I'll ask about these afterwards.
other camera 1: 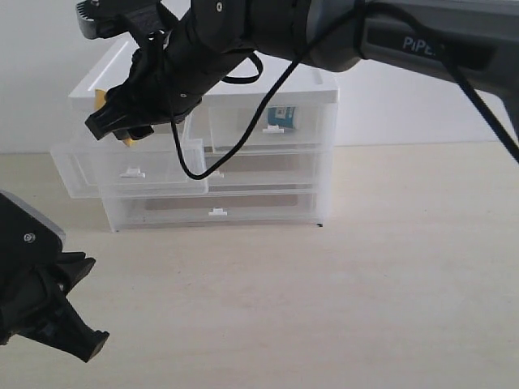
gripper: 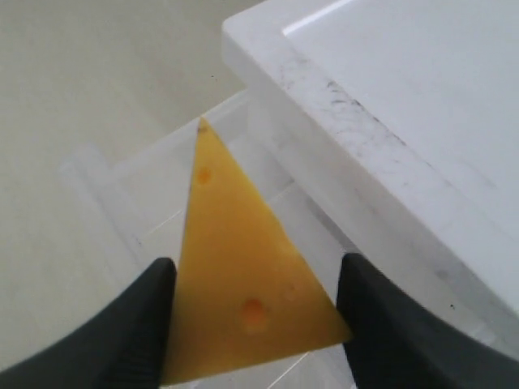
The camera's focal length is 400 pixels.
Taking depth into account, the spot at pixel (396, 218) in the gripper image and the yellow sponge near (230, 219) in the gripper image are 6cm apart.
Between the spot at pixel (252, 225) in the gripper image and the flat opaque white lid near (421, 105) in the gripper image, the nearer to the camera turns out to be the spot at pixel (252, 225) in the gripper image.
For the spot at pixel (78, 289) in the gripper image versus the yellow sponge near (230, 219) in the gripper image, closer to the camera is the yellow sponge near (230, 219) in the gripper image.
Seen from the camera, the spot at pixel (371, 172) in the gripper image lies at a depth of 14cm.
